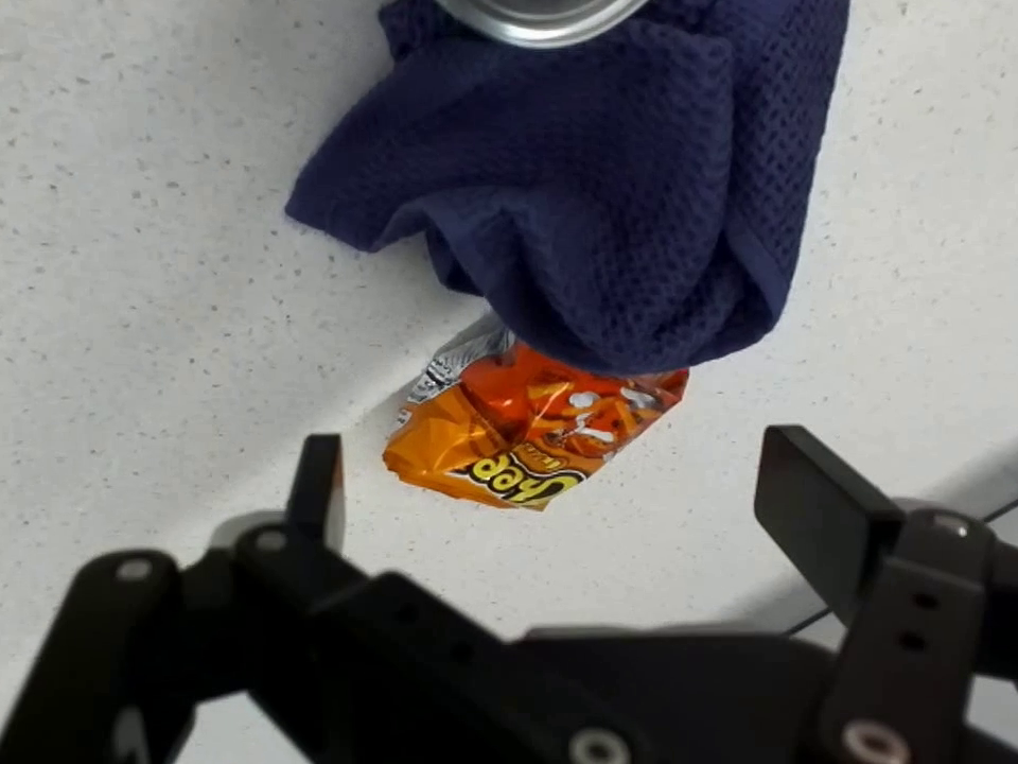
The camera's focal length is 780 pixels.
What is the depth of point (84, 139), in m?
0.237
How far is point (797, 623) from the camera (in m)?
0.579
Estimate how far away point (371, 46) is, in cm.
23.8
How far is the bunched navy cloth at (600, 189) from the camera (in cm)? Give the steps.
Real size ≈ 15.6 cm
Endpoints: (293, 189), (811, 189)
Size in the image = 811 − 293 = 518 px
Depth = focal length × real size / size in the image = 780 × 15.6 / 518 = 23.5 cm
